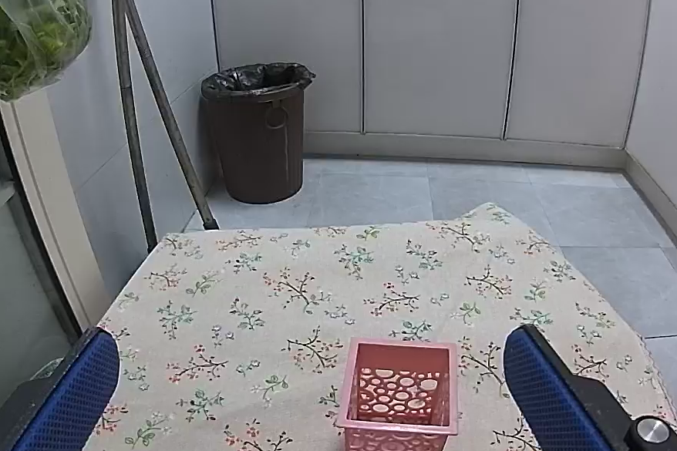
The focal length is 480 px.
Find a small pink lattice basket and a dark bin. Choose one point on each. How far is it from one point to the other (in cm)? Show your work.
Small pink lattice basket: at (405, 435), depth ~ 27.7 cm
Dark bin: at (256, 105), depth ~ 104.1 cm
Gap in the image plane ~ 40.9 cm
Depth gap = 104.1 - 27.7 = 76.4 cm
Straight-line distance = sqrt(gap in the image plane**2 + depth gap**2) = sqrt(40.9**2 + 76.4**2) = 86.7 cm
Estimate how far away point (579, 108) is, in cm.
117.6
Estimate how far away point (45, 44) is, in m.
0.249
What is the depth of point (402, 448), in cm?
28.7
